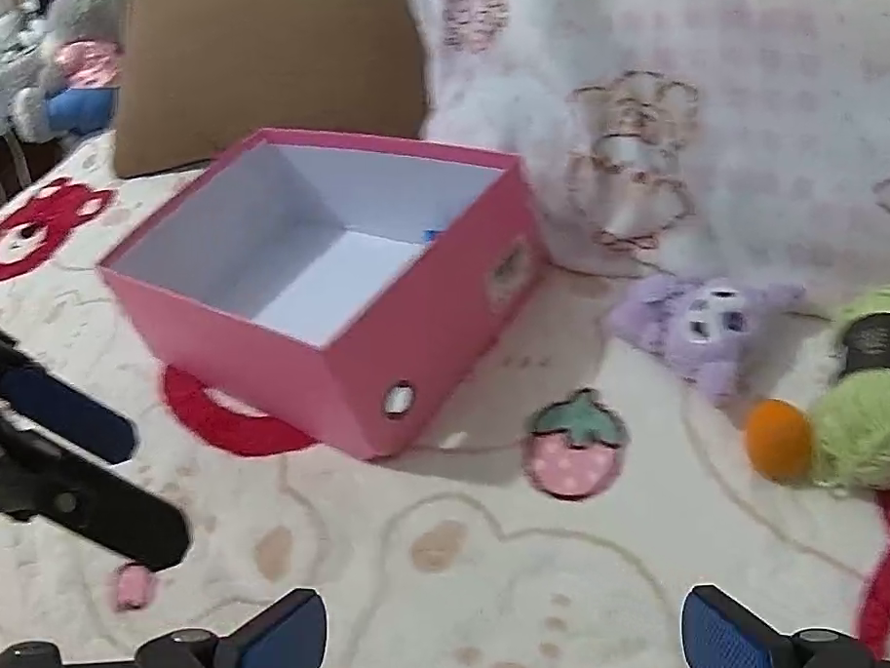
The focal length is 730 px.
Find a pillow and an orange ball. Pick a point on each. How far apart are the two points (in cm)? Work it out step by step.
Pillow: pixel (847, 53), depth: about 37.8 cm
Orange ball: pixel (778, 438), depth: about 37.5 cm
Offset in the image plane: about 25.4 cm
Depth offset = 37.8 - 37.5 = 0.3 cm
Total distance = sqrt(offset in the image plane^2 + depth offset^2) = sqrt(25.4^2 + 0.3^2) = 25.4 cm
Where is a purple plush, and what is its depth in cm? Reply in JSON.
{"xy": [702, 333], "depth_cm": 42.7}
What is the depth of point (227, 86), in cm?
73.1
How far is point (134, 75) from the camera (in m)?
0.798
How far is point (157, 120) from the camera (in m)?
0.797
